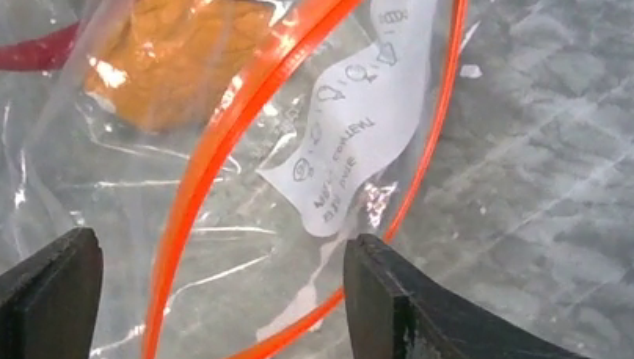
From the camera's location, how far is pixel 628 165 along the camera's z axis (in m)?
0.279

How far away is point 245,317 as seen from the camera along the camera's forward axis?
28.5 cm

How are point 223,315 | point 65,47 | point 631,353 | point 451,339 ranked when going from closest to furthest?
point 451,339 → point 631,353 → point 223,315 → point 65,47

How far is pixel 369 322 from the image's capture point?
0.395 ft

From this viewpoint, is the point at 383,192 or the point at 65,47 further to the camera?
the point at 65,47

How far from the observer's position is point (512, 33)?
0.979 feet

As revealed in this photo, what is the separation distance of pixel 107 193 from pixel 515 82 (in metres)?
0.186

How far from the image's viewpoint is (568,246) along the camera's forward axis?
0.274 meters

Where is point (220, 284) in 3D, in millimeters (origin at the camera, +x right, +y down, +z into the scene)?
(-42, 45, 290)

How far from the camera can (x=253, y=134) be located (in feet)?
0.996

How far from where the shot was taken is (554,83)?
11.44 inches

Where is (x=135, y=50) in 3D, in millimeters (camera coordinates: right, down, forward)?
(-79, -56, 289)

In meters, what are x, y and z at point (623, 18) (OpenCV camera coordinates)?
(0.126, -0.067, 0.294)

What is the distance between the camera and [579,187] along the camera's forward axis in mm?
279

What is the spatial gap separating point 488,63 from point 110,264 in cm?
18.7

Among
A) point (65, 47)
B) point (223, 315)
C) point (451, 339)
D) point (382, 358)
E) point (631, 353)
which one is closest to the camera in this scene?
point (451, 339)

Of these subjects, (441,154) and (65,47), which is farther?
(65,47)

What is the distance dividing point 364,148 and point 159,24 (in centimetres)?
10.3

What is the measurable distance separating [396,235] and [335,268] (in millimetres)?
29

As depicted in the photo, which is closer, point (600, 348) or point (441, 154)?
point (600, 348)

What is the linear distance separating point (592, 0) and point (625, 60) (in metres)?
0.030

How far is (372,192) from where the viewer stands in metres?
0.286

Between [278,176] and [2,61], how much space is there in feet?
0.523
